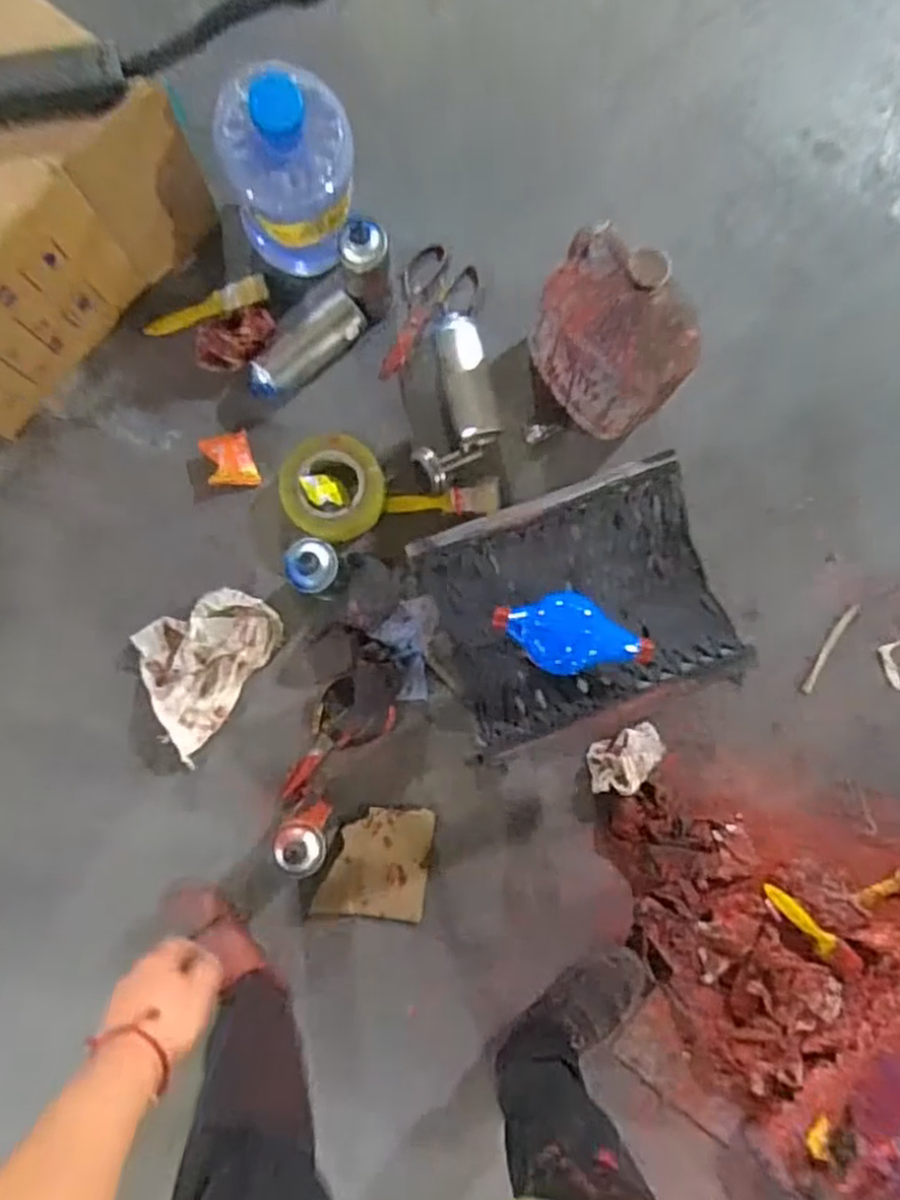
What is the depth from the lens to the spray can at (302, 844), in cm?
97.2
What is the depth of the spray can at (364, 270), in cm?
100.3
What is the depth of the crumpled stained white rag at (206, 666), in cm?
105.4
